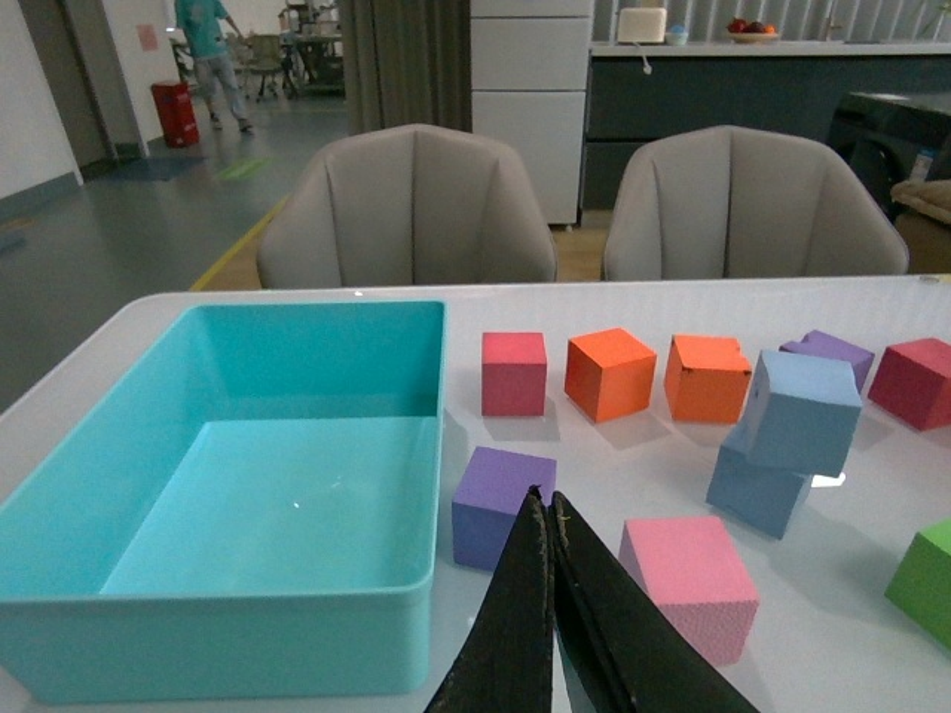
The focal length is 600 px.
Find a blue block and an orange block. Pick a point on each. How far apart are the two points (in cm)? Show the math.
Blue block: at (804, 404), depth ≈ 37.5 cm
Orange block: at (708, 375), depth ≈ 51.9 cm
Gap across the image ≈ 1.7 cm
Depth gap = 51.9 - 37.5 = 14.4 cm
Straight-line distance = √(gap across the image² + depth gap²) = √(1.7² + 14.4²) = 14.5 cm
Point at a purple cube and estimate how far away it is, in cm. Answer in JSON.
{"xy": [500, 476], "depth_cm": 39.7}
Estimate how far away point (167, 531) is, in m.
0.439
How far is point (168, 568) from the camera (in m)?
0.411
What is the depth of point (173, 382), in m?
0.495
